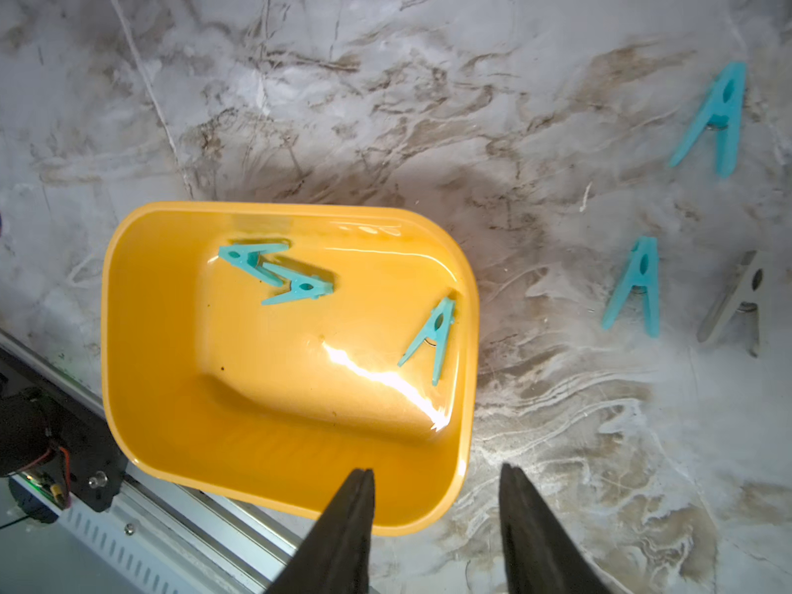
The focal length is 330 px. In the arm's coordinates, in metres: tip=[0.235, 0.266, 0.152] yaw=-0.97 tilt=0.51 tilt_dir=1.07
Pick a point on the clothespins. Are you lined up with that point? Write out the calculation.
Clothespins: at (627, 284)
Going straight down, the gripper lands at: (475, 403)
Gap right in the image: about 0.081 m
Gap up in the image: about 0.057 m
Image right, in the arm's axes = (cos(yaw), sin(yaw)) = (cos(-0.97), sin(-0.97)) = (0.565, -0.825)
Image up, in the arm's axes = (-sin(yaw), cos(yaw)) = (0.825, 0.565)
Move = gap right * image right + gap up * image up = 0.081 * (0.565, -0.825) + 0.057 * (0.825, 0.565) = (0.093, -0.035) m
Goal = tip + move = (0.235, 0.266) + (0.093, -0.035) = (0.328, 0.231) m
Length of the move = sqrt(0.093^2 + (-0.035)^2) = 0.099 m
Lined up (within 0.02 m)? 0.099 >= 0.02, so no
